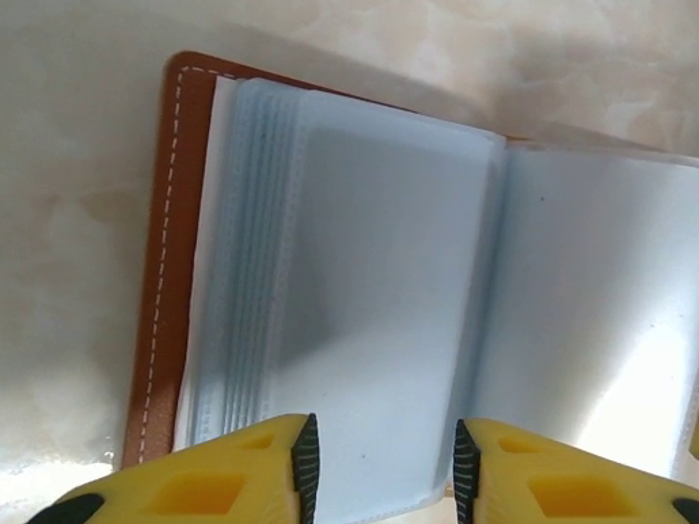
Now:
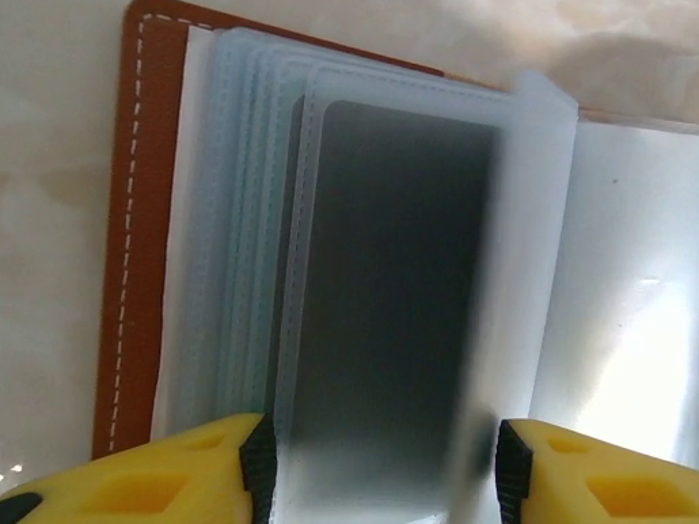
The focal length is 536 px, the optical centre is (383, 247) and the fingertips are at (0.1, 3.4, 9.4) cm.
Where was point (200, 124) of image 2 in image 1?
[223, 156]
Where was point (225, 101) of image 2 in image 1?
[243, 137]
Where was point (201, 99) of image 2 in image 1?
[224, 135]
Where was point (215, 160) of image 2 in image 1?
[234, 186]
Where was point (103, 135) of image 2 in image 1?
[136, 165]
